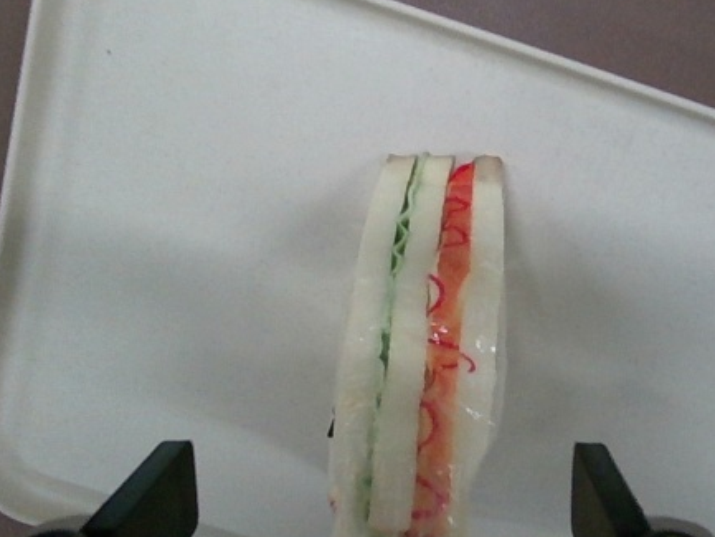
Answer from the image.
> What vertical offset, in the gripper frame, lies between the tray at (151,174) and the gripper's approach axis, in cm? A rough figure will do.
The up/down move of the end effector in its own frame that lines it up with the tray at (151,174) is 6 centimetres up.
> gap between jaw tips and the sandwich at (418,372), in cm? A rough figure will do.
The gap between the jaw tips and the sandwich at (418,372) is about 3 centimetres.
> Side offset from my fingertips to the tray at (151,174), in cm? A rough figure will do.
Taken left-right from the claw, the tray at (151,174) is located 11 centimetres to the left.
